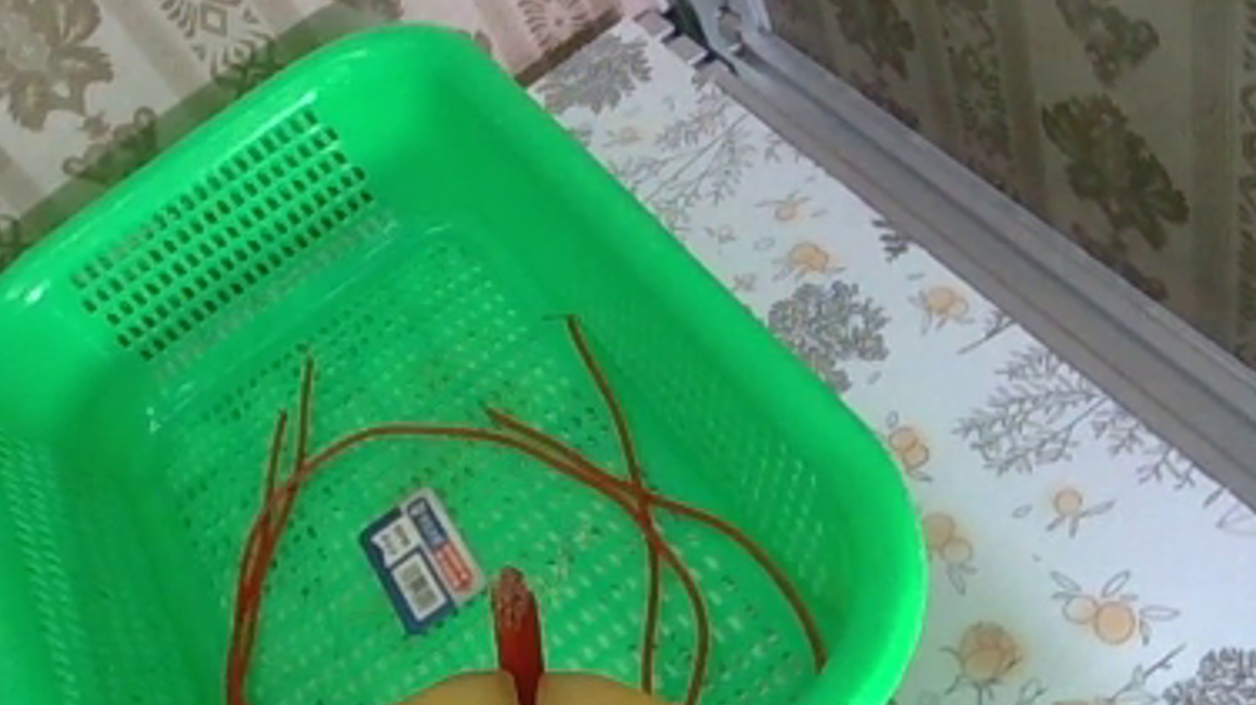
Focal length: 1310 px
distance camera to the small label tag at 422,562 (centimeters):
49.6
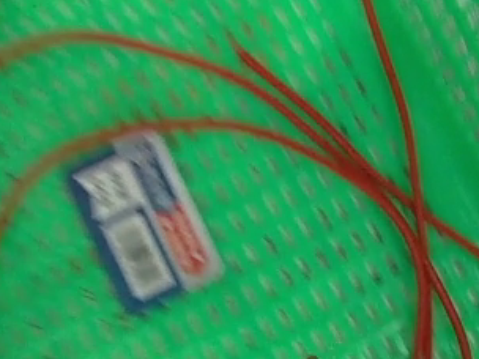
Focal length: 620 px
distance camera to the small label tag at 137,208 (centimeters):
20.0
